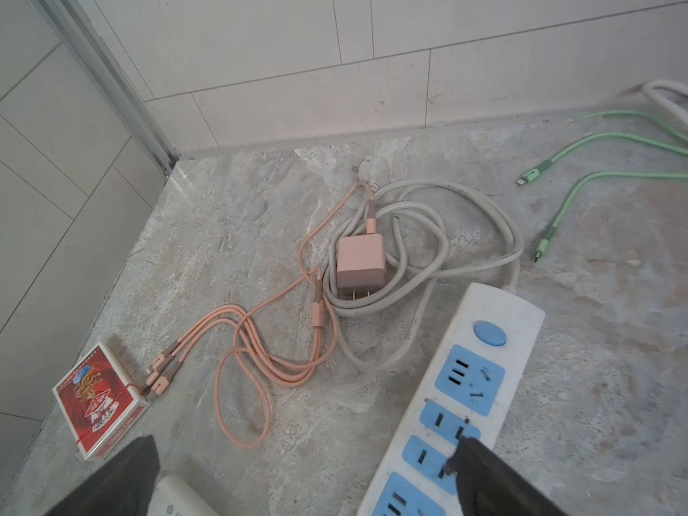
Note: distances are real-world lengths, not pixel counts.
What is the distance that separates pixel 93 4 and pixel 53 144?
0.520ft

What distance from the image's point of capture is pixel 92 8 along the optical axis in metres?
0.341

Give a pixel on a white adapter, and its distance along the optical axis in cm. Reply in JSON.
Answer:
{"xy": [182, 508], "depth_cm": 19.8}

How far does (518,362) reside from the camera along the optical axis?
0.709 feet

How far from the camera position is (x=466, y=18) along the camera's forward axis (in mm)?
331

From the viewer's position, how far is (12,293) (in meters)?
0.289

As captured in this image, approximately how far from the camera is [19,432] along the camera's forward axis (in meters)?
0.294

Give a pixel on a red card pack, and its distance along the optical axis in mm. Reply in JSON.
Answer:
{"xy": [98, 401], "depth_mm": 253}

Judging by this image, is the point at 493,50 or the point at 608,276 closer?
the point at 608,276

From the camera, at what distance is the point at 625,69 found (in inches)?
13.94

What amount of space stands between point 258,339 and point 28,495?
0.237 metres

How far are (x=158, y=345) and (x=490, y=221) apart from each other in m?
0.340

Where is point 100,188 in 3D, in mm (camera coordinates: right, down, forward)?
(-321, -85, 381)

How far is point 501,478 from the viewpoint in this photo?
3.02 inches

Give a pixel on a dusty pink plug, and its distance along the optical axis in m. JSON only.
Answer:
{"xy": [360, 265], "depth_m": 0.274}

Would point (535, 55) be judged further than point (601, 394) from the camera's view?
Yes

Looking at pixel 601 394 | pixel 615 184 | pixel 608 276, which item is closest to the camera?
pixel 601 394

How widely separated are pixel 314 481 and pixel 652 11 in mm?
465

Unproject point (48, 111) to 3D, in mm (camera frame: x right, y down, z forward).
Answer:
(-334, -156, 322)

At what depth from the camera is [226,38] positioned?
14.13 inches
